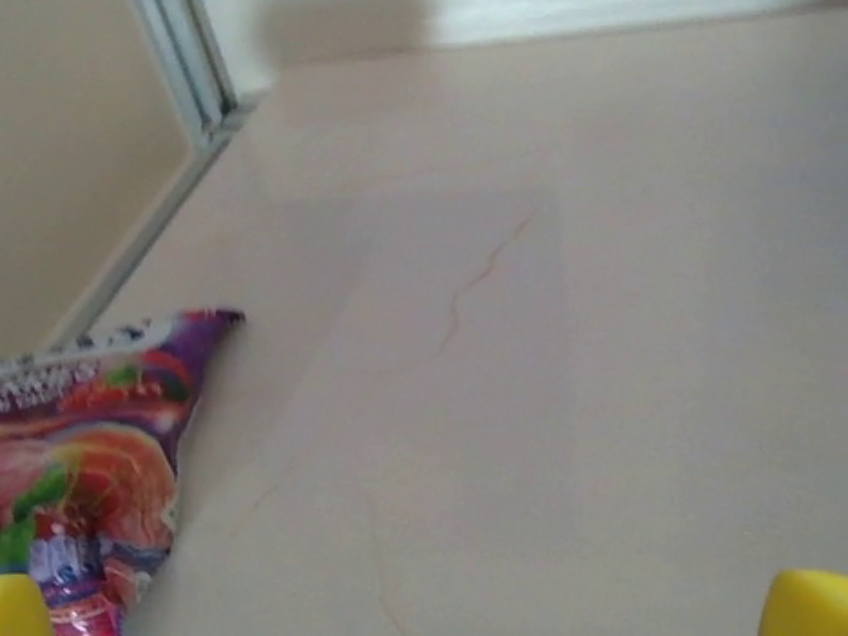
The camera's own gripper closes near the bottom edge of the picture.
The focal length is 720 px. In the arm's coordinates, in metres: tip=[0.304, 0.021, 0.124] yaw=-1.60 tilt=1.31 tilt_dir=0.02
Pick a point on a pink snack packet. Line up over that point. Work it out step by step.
Pink snack packet: pixel (48, 475)
Spot straight below the gripper: below the image
Gap right in the image ≈ -0.125 m
Gap up in the image ≈ 0.093 m
Image right, in the arm's axes = (cos(yaw), sin(yaw)) = (cos(-1.60), sin(-1.60)) = (-0.029, -1.000)
Image up, in the arm's axes = (-sin(yaw), cos(yaw)) = (1.000, -0.029)
Move = gap right × image right + gap up × image up = -0.125 × (-0.029, -1.000) + 0.093 × (1.000, -0.029) = (0.097, 0.122) m
New position = tip + move = (0.304, 0.021) + (0.097, 0.122) = (0.401, 0.143) m
Length of the move = √(0.097² + 0.122²) = 0.156 m
Lined up before moving (within 0.02 m)? 0.156 ≥ 0.02, so no
